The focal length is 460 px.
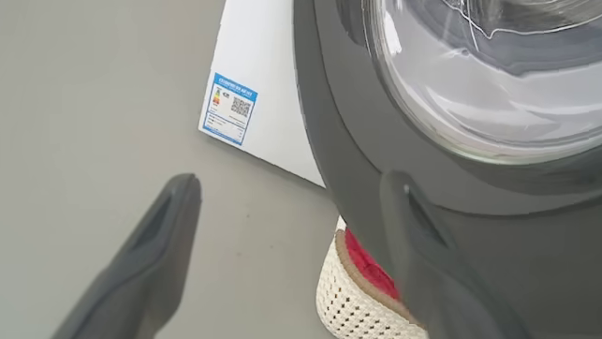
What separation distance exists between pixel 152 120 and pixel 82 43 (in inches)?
7.23

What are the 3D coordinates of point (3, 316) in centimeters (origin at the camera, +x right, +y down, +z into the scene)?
(-28.9, 14.3, 43.7)

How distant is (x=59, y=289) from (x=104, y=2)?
1.729 feet

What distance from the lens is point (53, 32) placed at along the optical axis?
2.259ft

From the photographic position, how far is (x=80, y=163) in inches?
22.46

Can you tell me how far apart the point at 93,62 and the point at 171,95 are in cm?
12.9

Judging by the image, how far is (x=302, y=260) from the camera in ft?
1.995

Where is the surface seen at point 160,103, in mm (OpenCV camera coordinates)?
(-211, -99, 680)

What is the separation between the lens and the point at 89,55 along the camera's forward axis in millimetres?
685

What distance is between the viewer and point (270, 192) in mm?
659

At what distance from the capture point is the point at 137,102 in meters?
0.665

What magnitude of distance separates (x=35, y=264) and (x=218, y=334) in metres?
0.209

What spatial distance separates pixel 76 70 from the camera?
659 mm

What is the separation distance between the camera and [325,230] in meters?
0.653

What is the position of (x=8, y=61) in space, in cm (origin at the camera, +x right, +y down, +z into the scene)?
(-41.4, -15.3, 62.2)

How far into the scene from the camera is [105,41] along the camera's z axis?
0.718m

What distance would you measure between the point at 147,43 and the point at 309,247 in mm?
436
